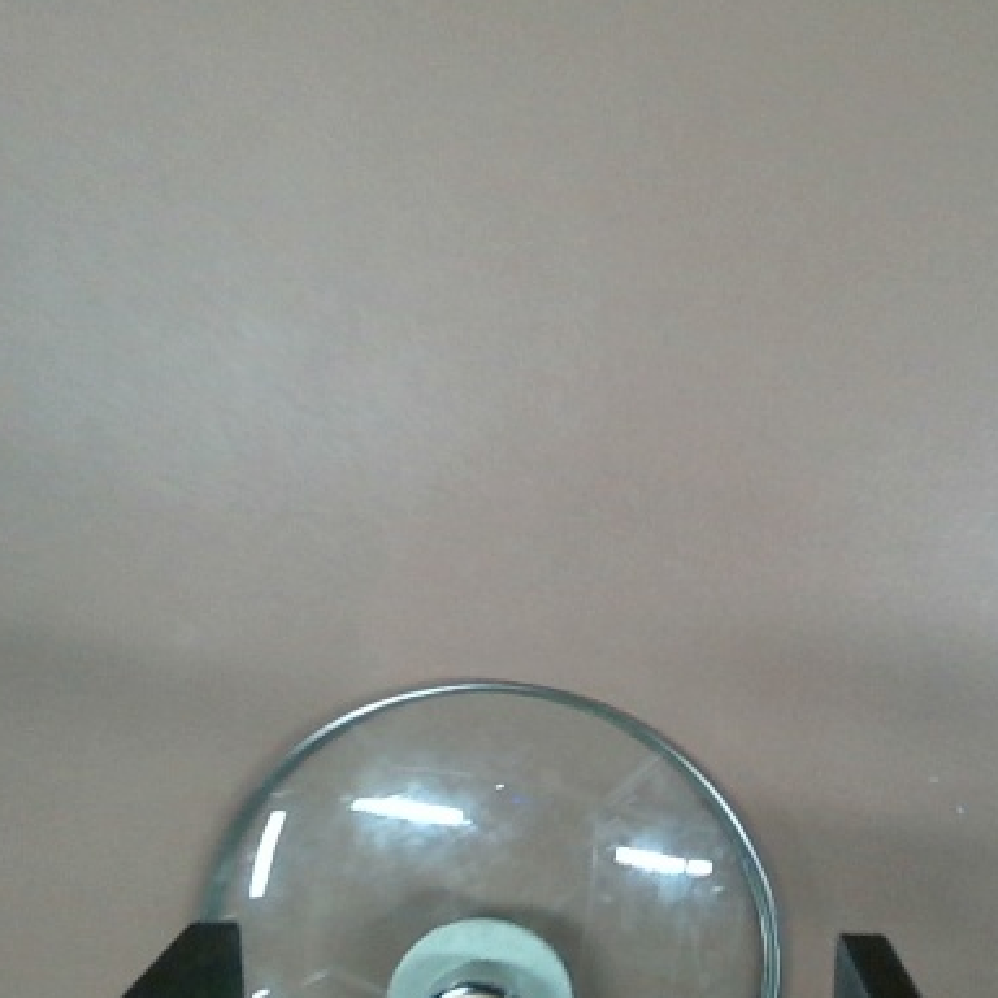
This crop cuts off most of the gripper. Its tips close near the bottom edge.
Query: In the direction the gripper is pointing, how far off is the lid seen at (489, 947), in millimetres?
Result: About 204 millimetres along the axis.
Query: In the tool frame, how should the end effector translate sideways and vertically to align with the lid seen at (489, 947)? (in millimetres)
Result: It's 32 millimetres left and 83 millimetres down in the gripper's frame.
